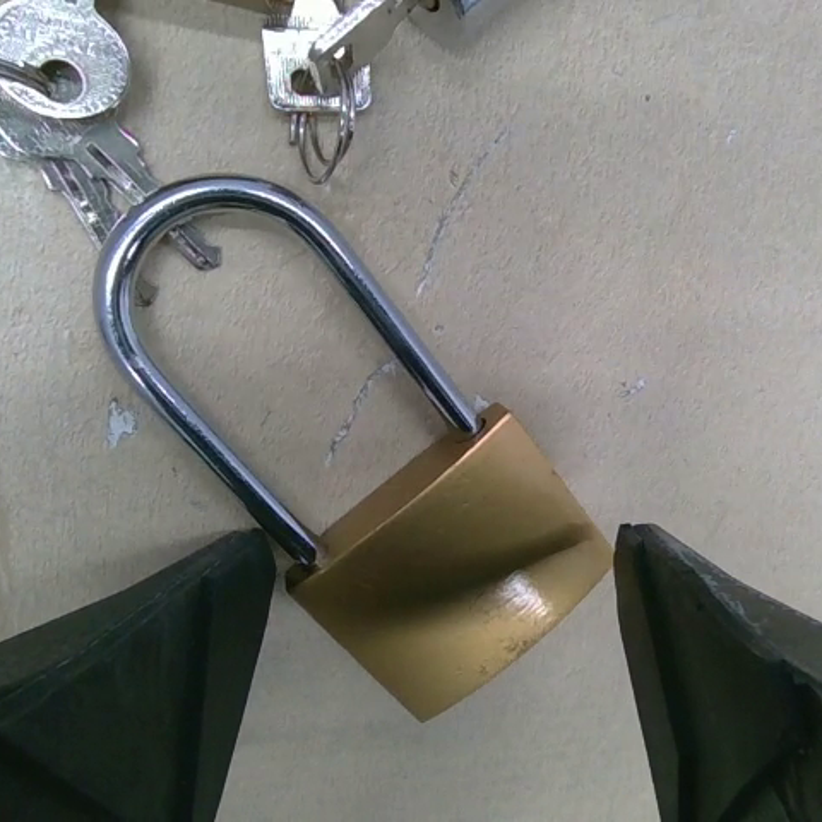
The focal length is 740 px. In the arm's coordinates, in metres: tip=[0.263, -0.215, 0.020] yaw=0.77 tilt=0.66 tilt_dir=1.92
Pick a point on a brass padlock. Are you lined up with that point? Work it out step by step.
Brass padlock: at (447, 572)
Where the gripper would land, going straight down: (443, 542)
Gap right in the image ~ 0.001 m
Gap up in the image ~ -0.006 m
Image right, in the arm's axes = (cos(yaw), sin(yaw)) = (cos(0.77), sin(0.77)) = (0.718, 0.696)
Image up, in the arm's axes = (-sin(yaw), cos(yaw)) = (-0.696, 0.718)
Move = gap right * image right + gap up * image up = 0.001 * (0.718, 0.696) + (-0.006) * (-0.696, 0.718) = (0.005, -0.004) m
Goal = tip + move = (0.263, -0.215) + (0.005, -0.004) = (0.268, -0.219) m
Distance to move = sqrt(0.005**2 + (-0.004)**2) = 0.006 m
Lined up (within 0.02 m)? 0.006 < 0.02, so yes
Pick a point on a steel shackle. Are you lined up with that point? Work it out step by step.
Steel shackle: at (201, 196)
Where the gripper would land, going straight down: (443, 542)
Gap right in the image ~ -0.041 m
Gap up in the image ~ 0.067 m
Image right, in the arm's axes = (cos(yaw), sin(yaw)) = (cos(0.77), sin(0.77)) = (0.718, 0.696)
Image up, in the arm's axes = (-sin(yaw), cos(yaw)) = (-0.696, 0.718)
Move = gap right * image right + gap up * image up = -0.041 * (0.718, 0.696) + 0.067 * (-0.696, 0.718) = (-0.076, 0.020) m
Goal = tip + move = (0.263, -0.215) + (-0.076, 0.020) = (0.187, -0.195) m
Distance to move = sqrt((-0.076)**2 + 0.020**2) = 0.079 m
Lined up (within 0.02 m)? 0.079 >= 0.02, so no
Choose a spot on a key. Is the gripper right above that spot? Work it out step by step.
Key: at (55, 35)
Where the gripper would land, going straight down: (443, 542)
Gap right in the image ~ -0.060 m
Gap up in the image ~ 0.090 m
Image right, in the arm's axes = (cos(yaw), sin(yaw)) = (cos(0.77), sin(0.77)) = (0.718, 0.696)
Image up, in the arm's axes = (-sin(yaw), cos(yaw)) = (-0.696, 0.718)
Move = gap right * image right + gap up * image up = -0.060 * (0.718, 0.696) + 0.090 * (-0.696, 0.718) = (-0.106, 0.023) m
Goal = tip + move = (0.263, -0.215) + (-0.106, 0.023) = (0.157, -0.192) m
Distance to move = sqrt((-0.106)**2 + 0.023**2) = 0.108 m
Lined up (within 0.02 m)? 0.108 >= 0.02, so no
